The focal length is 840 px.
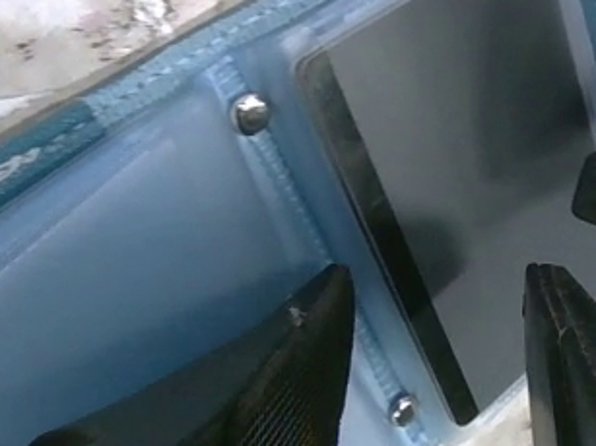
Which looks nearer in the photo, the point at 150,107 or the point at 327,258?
the point at 150,107

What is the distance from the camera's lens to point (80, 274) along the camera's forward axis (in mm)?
128

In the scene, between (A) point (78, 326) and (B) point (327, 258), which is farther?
(B) point (327, 258)

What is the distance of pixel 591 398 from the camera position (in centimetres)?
8.3

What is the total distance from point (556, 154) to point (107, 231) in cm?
9.1

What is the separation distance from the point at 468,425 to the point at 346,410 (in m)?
0.03

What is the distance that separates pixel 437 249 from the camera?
0.16 m

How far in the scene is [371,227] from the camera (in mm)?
152

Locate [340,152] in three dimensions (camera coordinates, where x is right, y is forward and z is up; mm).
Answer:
(8, 144, 12)

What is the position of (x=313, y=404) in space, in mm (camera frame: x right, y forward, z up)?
(3, 119, -25)

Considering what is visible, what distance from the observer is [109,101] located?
0.13 metres

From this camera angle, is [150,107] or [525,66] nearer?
[150,107]

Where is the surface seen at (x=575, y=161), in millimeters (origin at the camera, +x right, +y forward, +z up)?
(59, 172, 13)

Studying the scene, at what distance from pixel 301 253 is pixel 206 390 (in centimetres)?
5.7

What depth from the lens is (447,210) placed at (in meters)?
0.16

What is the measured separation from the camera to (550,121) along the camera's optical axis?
16.5 cm

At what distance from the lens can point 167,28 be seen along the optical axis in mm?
131

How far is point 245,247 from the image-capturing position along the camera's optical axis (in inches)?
5.54

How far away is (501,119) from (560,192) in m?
0.03

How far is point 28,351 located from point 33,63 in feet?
0.13

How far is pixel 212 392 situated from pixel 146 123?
5.1 centimetres
